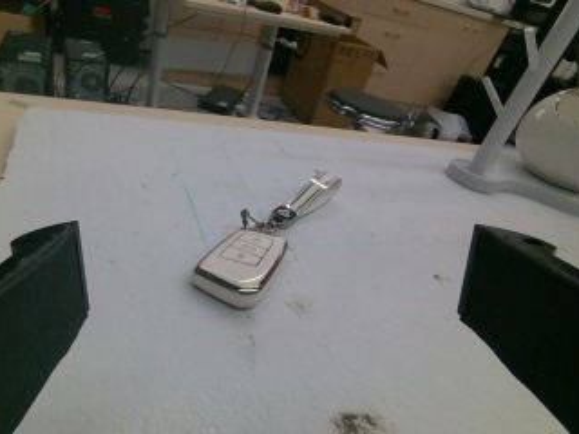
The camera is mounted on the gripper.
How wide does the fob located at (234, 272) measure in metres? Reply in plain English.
I'd estimate 0.038 metres.
